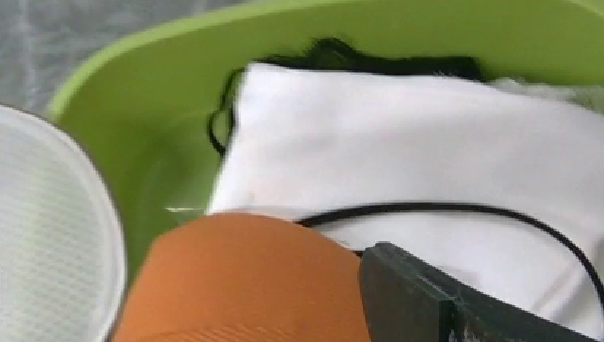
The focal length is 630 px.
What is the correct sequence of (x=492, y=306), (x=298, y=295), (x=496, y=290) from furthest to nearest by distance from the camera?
(x=496, y=290), (x=298, y=295), (x=492, y=306)

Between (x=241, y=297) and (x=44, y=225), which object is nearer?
(x=241, y=297)

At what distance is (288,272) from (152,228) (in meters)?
0.141

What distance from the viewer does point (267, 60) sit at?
12.43 inches

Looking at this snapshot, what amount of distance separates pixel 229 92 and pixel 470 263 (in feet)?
0.470

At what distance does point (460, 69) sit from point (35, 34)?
27.8cm

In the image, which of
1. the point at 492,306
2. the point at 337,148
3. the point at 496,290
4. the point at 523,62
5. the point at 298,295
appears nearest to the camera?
the point at 492,306

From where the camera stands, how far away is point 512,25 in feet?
0.975

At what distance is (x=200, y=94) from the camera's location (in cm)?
32.9

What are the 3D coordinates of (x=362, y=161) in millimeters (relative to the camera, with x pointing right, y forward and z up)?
(24, 267, 4)

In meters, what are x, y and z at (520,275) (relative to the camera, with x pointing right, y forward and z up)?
(0.078, 0.248, -0.038)

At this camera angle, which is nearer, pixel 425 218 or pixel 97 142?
pixel 425 218

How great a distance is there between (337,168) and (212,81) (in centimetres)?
9.4

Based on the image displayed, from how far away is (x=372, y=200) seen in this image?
259mm

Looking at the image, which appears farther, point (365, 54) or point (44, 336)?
point (365, 54)

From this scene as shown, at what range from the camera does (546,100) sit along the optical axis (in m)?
0.263

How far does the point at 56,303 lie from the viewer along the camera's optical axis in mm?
266

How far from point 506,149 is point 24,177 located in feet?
0.685

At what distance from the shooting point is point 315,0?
0.298 m

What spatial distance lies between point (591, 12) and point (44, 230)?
25.1cm

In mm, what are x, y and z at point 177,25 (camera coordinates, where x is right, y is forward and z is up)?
(-61, 305, 71)

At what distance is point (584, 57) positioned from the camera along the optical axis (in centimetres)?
29.1

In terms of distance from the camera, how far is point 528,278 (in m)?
0.247
